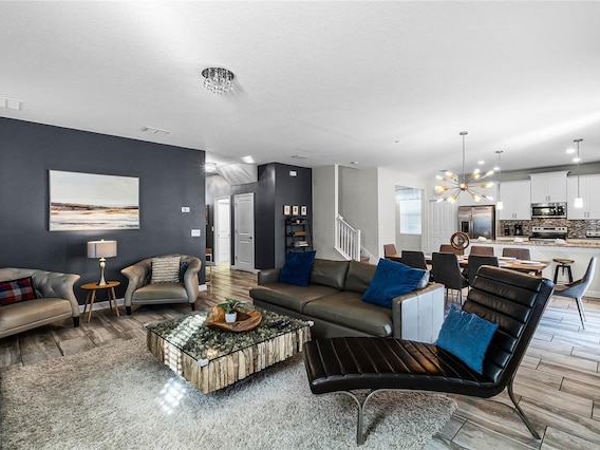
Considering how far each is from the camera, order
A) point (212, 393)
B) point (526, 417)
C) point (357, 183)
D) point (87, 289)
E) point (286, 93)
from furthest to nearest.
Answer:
point (357, 183)
point (87, 289)
point (286, 93)
point (212, 393)
point (526, 417)

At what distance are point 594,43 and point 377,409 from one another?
3.11 metres

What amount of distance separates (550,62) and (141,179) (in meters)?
5.41

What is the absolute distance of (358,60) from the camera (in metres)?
2.71

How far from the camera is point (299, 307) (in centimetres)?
356

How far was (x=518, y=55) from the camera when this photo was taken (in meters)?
2.61

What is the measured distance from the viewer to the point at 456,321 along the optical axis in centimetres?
233

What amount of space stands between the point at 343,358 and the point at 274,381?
791mm

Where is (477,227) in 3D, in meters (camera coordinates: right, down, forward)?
(4.65, 0.07, 8.55)

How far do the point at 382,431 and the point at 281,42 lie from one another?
2.72 meters

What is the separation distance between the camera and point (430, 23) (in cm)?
220

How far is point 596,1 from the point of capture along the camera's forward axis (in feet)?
6.56

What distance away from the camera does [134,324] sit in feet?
13.5

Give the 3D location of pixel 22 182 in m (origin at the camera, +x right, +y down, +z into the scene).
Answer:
(-3.63, -0.56, 4.27)

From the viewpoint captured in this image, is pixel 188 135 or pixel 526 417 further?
pixel 188 135

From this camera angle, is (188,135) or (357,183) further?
(357,183)

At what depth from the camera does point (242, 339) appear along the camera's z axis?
2.56m

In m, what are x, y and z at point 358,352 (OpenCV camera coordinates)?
(0.40, 0.86, 2.21)

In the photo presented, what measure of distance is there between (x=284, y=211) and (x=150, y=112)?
13.4ft

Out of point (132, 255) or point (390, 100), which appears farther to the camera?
point (132, 255)

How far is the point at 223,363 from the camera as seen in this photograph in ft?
7.47

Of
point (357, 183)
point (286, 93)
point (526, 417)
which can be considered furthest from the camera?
point (357, 183)

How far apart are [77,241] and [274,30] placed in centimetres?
420
